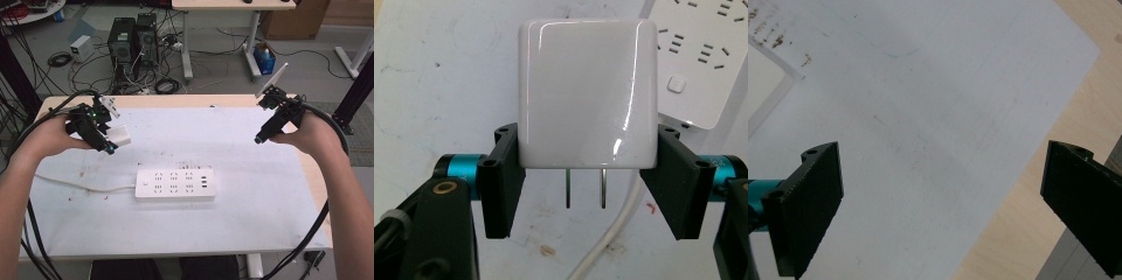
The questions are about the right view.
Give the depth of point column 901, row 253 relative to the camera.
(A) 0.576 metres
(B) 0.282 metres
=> B
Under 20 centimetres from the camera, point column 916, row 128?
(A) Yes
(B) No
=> B
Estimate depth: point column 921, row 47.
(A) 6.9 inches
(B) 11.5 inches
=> B
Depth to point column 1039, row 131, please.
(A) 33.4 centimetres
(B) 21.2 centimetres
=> A
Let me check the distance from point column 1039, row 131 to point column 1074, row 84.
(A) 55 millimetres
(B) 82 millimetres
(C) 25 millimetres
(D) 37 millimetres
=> B
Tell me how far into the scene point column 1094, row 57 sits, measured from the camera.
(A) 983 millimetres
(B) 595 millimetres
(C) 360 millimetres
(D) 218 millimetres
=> C
